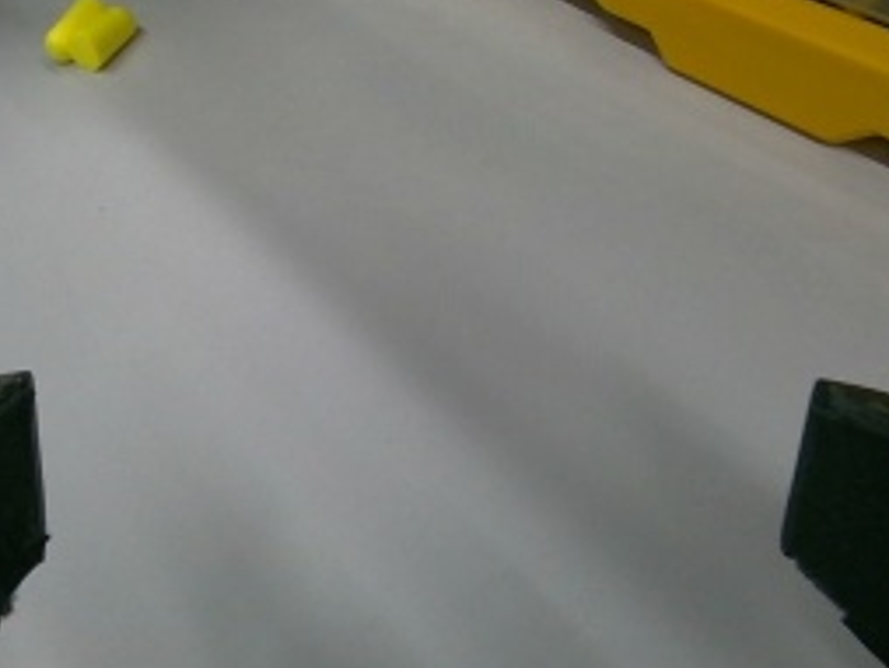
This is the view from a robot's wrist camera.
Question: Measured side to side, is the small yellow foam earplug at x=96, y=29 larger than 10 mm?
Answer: Yes

